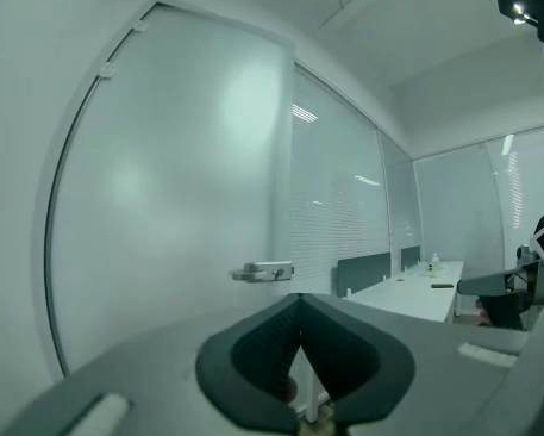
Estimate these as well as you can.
estimated depth of the spot at (304, 230): 0.9 metres
the spot at (388, 201) distance from the spot at (304, 230): 1.1 metres
the spot at (405, 107) depth estimate: 2.1 metres
the spot at (466, 218) vs the spot at (268, 213) farther: the spot at (466, 218)
nearer item, the spot at (316, 161) vs the spot at (388, 201): the spot at (316, 161)
the spot at (386, 62) observed depth: 1.7 metres
